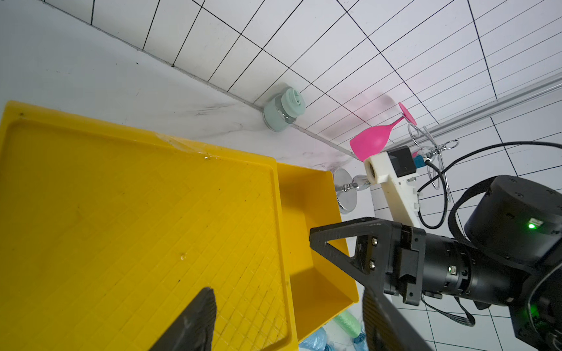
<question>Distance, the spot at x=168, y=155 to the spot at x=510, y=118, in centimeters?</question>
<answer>93.5 centimeters</answer>
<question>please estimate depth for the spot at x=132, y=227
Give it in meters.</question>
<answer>0.150 meters</answer>
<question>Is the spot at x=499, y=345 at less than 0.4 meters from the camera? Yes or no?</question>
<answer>No</answer>
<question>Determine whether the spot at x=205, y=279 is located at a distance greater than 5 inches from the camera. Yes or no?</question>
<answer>Yes</answer>
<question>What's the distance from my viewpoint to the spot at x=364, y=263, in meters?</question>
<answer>0.233 meters</answer>
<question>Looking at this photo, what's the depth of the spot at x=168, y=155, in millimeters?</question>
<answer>178 millimeters</answer>
